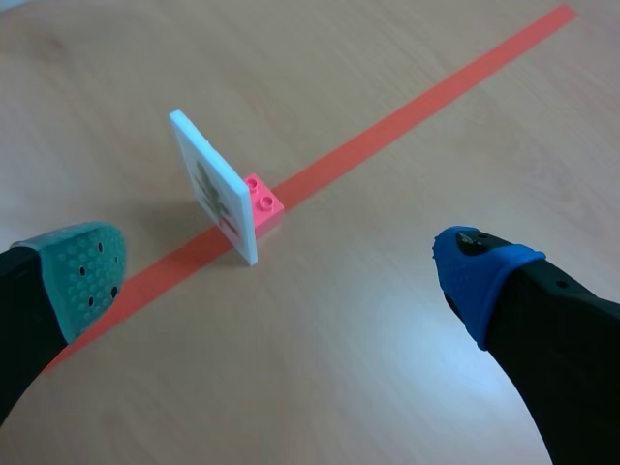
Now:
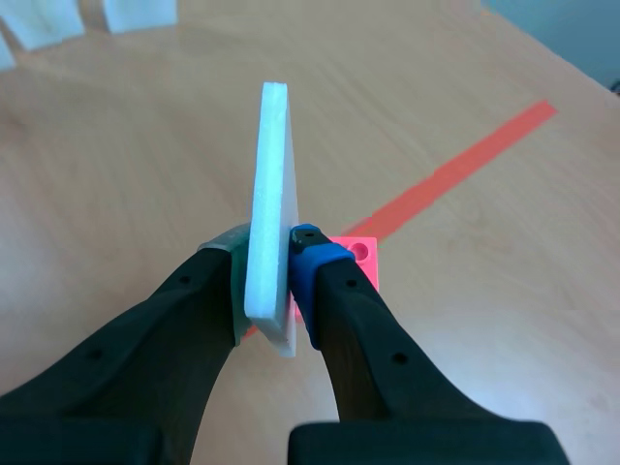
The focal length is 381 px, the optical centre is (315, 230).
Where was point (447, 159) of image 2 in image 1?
[457, 66]
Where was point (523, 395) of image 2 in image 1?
hidden
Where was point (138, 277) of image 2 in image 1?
[176, 174]
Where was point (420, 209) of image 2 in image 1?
[429, 113]
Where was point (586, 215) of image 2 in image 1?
[595, 117]
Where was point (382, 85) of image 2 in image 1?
out of view
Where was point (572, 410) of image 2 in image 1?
hidden
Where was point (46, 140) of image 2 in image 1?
[86, 60]
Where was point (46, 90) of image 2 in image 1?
[79, 14]
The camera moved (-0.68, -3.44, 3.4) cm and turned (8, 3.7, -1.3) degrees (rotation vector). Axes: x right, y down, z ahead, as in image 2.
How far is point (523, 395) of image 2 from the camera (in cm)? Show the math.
Match in image 1: hidden, so can't triangulate
Estimated depth ≈ 23.4 cm
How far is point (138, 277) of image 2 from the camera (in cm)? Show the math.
Match in image 1: (176, 174)
Lens distortion: small
With the camera's turn undone = (176, 174) rotated by (-8, -3.7, 1.3) degrees = (150, 223)
Parallax in y = 223 - 277 = -54 px
Pixels from centre = 223 - 230 = -7 px
Depth = (focal length × move down - pixels from centre × move ahead) / parallax = (381 × (-3.44) - (-7) × 3.4) / (-54) = (-1310.64 - (-23.8)) / (-54) = -1286.84 / (-54) = 23.8 cm
